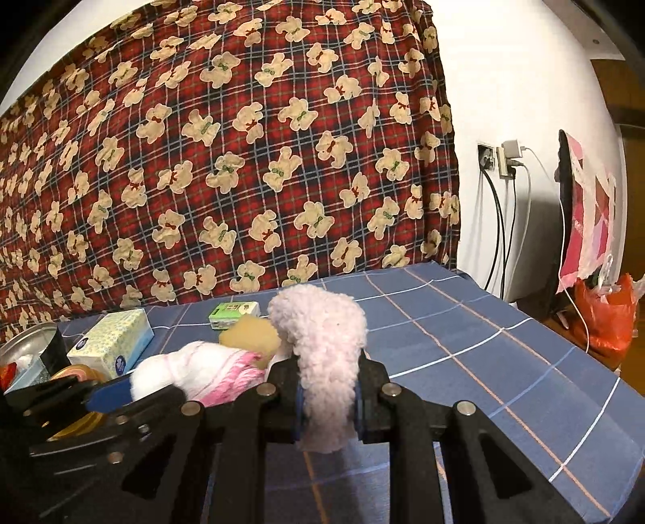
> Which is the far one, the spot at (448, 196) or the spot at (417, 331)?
spot at (448, 196)
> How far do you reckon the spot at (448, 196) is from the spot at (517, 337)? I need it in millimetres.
345
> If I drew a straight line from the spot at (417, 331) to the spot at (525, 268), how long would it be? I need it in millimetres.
644
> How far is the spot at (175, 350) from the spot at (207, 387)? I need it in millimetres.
228
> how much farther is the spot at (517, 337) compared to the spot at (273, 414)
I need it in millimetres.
174
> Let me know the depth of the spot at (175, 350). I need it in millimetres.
292
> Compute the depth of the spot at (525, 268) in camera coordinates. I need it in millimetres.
629
